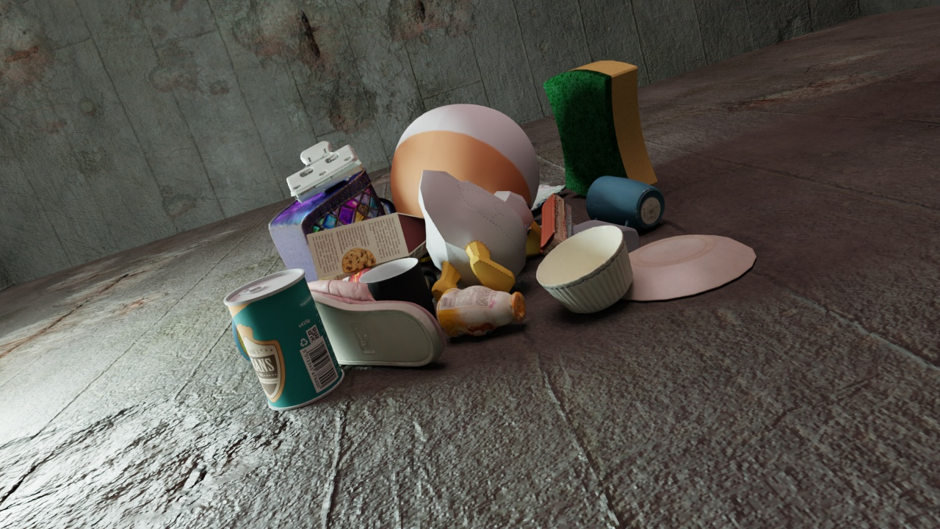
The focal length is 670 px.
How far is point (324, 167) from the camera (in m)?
1.109
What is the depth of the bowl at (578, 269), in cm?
81.5
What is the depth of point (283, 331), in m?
0.779
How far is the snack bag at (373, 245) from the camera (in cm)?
104.5
